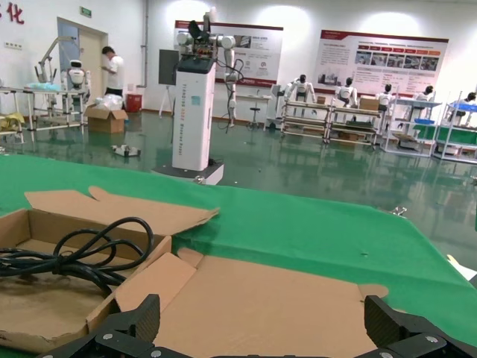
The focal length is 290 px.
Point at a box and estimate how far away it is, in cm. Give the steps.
Position in the image: (101, 121)
Edges: (88, 118), (123, 122)
Apparent size = sqrt((123 - 88)**2 + (122 - 118)**2) = 35 px
Physical size ~ 58.7 cm
Distance from the camera = focal length * physical size / apparent size = 290 * 58.7 / 35 = 486.4 cm
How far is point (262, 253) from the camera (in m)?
0.500
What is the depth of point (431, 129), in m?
5.522
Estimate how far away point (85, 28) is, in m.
5.722
